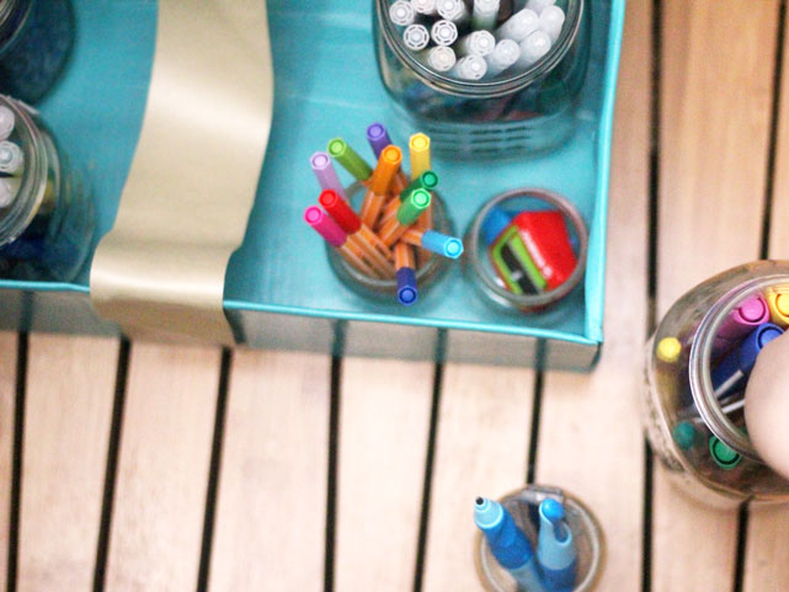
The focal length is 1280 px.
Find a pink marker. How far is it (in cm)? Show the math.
Pixel: (741, 321)
Edges: (714, 347), (764, 299)
Size in the image = √((764 − 714)² + (347 − 299)²) = 69 px
Real size ≈ 3.4 cm
Distance = focal length × real size / size in the image = 1280 × 3.4 / 69 = 63.1 cm
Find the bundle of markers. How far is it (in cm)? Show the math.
Pixel: (380, 211)
Edges: (340, 138), (416, 299)
Size in the image = √((416 − 340)² + (299 − 138)²) = 178 px
Real size ≈ 9.4 cm
Distance = focal length × real size / size in the image = 1280 × 9.4 / 178 = 67.6 cm
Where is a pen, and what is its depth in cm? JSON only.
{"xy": [510, 547], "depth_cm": 66.1}
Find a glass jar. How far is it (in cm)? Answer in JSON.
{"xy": [699, 360], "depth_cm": 61.7}
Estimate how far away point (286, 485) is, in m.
0.73
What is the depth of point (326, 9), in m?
0.75
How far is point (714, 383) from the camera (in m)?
0.64
